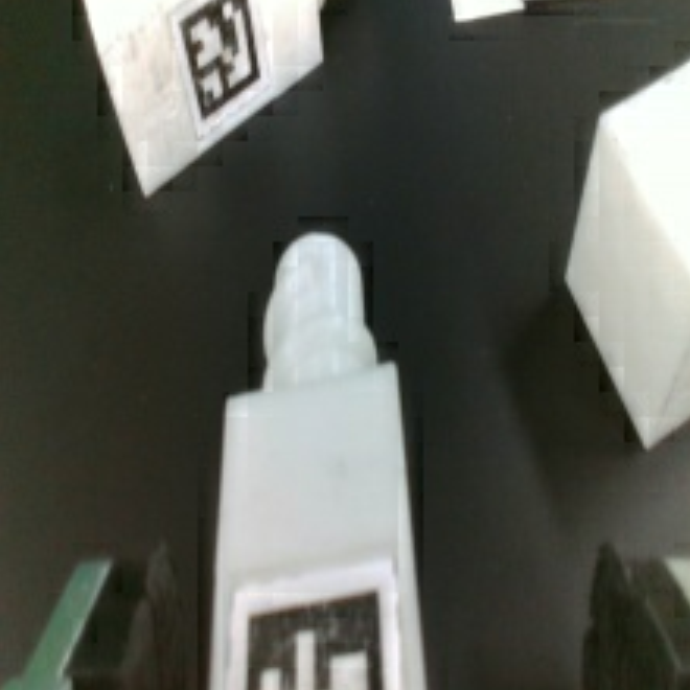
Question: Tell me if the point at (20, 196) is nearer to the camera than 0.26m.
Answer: yes

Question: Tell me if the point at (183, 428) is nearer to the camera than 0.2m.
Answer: yes

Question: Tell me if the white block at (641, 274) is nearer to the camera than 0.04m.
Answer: no

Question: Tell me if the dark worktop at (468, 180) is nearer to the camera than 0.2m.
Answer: yes

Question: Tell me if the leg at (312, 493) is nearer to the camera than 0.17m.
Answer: yes

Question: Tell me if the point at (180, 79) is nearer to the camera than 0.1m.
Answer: no

